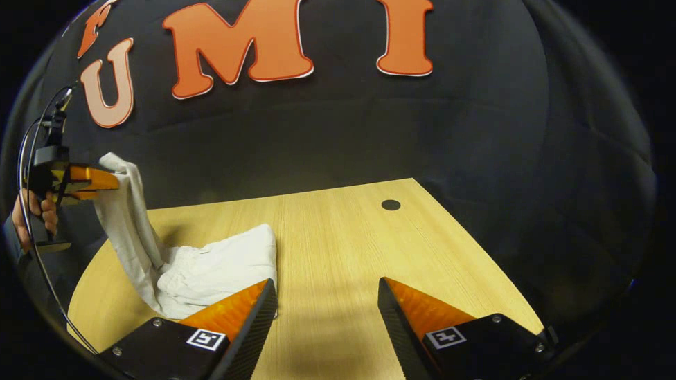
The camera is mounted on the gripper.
Question: Need depth of pixel (494, 229) from the camera.
[A] 35.0 cm
[B] 65.8 cm
Answer: B

Question: the depth at pixel (232, 109)?
[A] 83.1 cm
[B] 47.6 cm
Answer: B

Question: What distance separates pixel (294, 188) from the camera?
[A] 283.5 cm
[B] 139.6 cm
[C] 68.7 cm
[D] 33.8 cm
Answer: C

Question: is pixel (209, 288) further away than 20 cm from cam
[A] No
[B] Yes
Answer: B

Question: Estimate the distance between the camera and pixel (294, 87).
[A] 46.8 cm
[B] 9.9 cm
[C] 101.5 cm
[D] 21.6 cm
Answer: A

